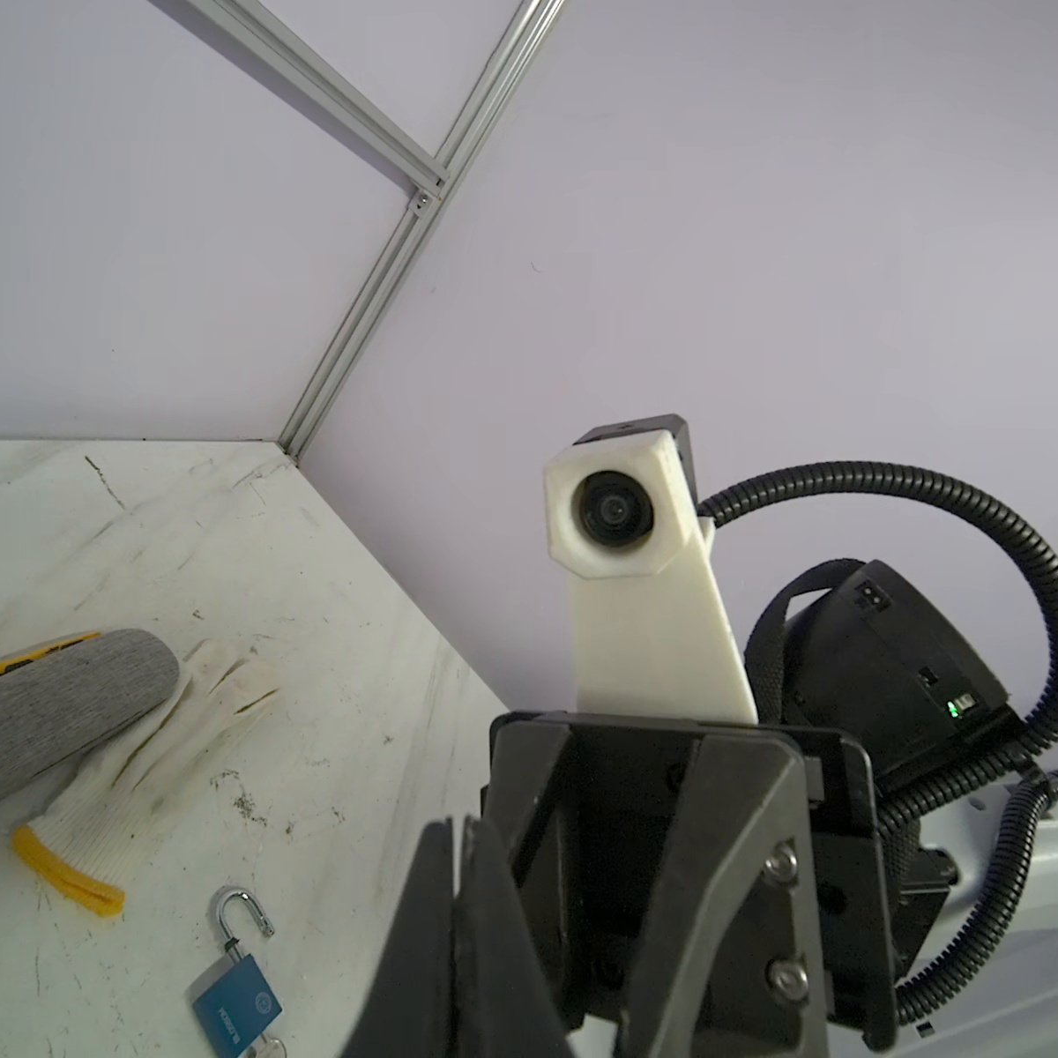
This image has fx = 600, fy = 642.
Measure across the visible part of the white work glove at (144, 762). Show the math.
True size ≈ 20.1 cm
Edge pixels: (56, 887), (229, 645)
Size in the image = sqrt((229 - 56)^2 + (887 - 645)^2) = 297 px
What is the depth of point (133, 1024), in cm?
30.5
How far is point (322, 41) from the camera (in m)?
0.51
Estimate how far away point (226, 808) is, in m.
0.42
